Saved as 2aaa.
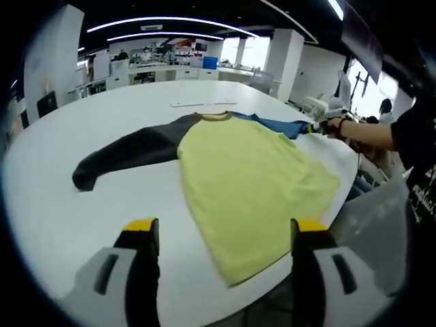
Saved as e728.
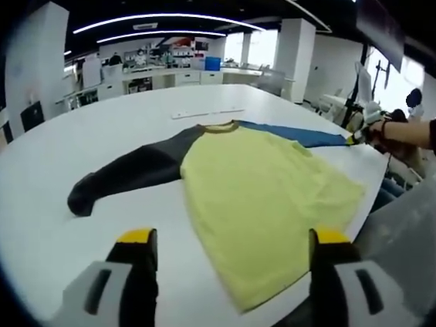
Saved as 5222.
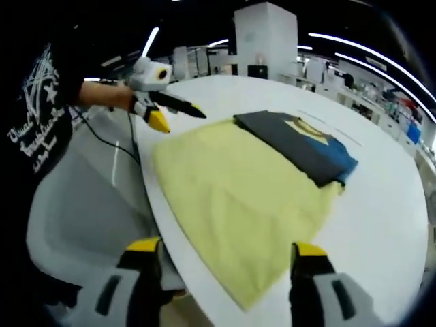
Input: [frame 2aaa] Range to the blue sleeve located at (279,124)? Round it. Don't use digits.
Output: Fifty-one centimetres
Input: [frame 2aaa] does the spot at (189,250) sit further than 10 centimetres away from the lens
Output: Yes
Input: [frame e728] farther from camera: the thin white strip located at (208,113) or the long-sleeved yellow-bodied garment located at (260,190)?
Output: The thin white strip
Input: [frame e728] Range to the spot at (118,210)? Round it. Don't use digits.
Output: Twenty-two centimetres
